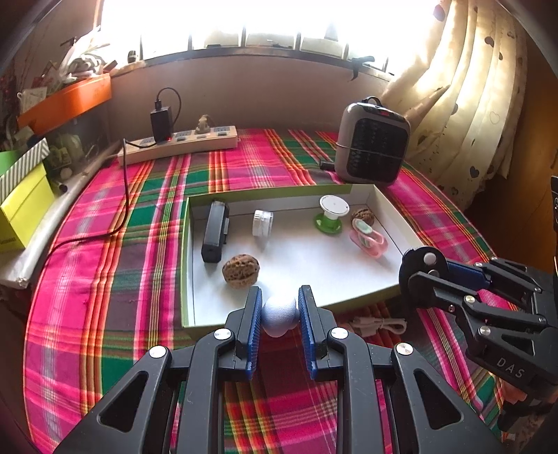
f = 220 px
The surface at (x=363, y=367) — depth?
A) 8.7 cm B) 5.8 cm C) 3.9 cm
B
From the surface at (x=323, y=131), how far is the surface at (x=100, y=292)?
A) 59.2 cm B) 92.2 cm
A
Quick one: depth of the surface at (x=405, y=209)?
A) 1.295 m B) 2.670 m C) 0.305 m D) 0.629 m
C
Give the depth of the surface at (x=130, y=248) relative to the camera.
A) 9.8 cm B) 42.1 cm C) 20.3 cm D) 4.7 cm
C
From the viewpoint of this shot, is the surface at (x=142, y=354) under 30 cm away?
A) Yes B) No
A
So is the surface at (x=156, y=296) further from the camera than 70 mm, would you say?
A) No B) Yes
B
